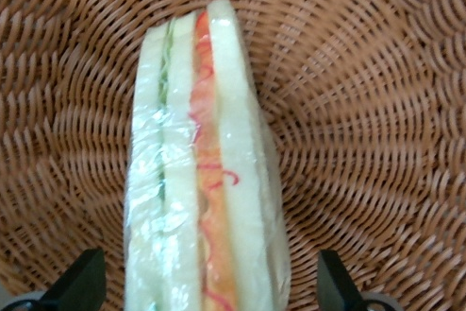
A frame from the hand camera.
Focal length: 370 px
- Looking at the fingertips, which is closer: the round reddish-brown basket @ (391,19) or the plastic-wrapped sandwich @ (208,250)?
- the plastic-wrapped sandwich
